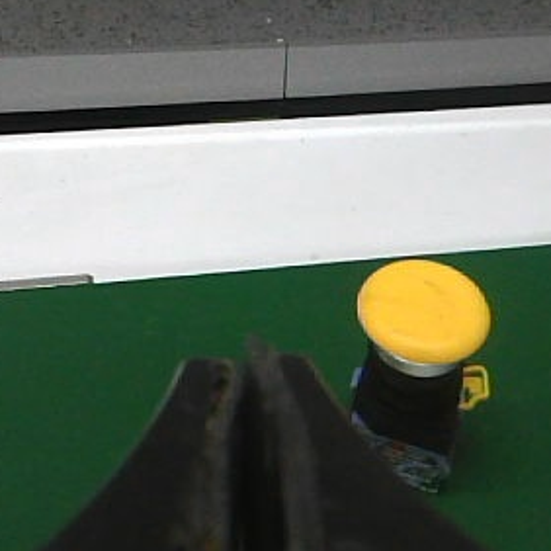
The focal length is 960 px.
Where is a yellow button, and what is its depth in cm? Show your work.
Location: (421, 309)
Endpoints: (358, 311), (489, 311)
Size in the image = 489 − 358 = 131 px
True size ≈ 3.6 cm
Distance = focal length × true size / size in the image = 960 × 3.6 / 131 = 26.4 cm
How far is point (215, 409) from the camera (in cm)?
10.2
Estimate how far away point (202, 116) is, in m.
0.581
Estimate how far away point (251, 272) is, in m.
0.392
